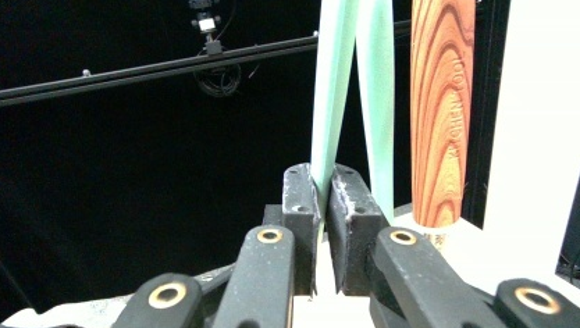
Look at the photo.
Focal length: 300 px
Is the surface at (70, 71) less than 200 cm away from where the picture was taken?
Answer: Yes.
